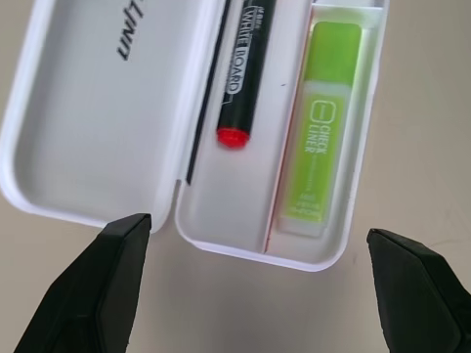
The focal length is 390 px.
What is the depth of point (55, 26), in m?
0.136
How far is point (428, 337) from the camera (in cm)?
8.6
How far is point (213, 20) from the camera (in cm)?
21.1
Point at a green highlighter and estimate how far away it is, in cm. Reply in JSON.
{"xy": [321, 110], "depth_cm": 19.4}
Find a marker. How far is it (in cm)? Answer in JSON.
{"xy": [245, 66], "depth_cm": 20.2}
